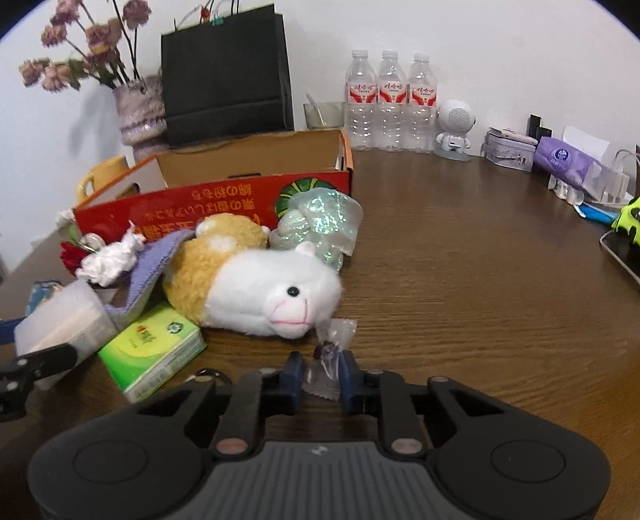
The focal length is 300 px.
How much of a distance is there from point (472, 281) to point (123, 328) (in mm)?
279

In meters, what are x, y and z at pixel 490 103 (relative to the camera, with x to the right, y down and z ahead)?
(0.389, -0.424, 0.507)

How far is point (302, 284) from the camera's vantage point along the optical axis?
0.553 ft

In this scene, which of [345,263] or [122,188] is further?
[122,188]

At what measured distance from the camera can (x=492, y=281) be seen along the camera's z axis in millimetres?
232

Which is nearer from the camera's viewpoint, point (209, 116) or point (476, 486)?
point (476, 486)

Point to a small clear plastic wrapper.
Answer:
[330, 360]

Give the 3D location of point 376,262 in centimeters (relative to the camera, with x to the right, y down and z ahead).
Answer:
(4.8, -2.2, 25.9)

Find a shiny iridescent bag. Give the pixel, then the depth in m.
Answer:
[320,224], 0.217 m

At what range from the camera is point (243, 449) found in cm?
5.5

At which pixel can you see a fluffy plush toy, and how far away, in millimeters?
(256, 292), 170 millimeters

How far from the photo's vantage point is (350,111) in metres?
0.529

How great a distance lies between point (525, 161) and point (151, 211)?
2.332 ft

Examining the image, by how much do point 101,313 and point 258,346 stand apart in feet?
0.399

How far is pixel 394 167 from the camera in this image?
485 mm

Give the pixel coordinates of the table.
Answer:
(460,280)

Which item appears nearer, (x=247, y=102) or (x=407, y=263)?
(x=407, y=263)

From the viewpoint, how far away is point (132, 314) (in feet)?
0.561

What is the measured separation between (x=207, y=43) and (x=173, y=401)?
62.2cm

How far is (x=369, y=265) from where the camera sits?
0.256 m

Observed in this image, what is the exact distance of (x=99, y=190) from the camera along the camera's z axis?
0.301 meters
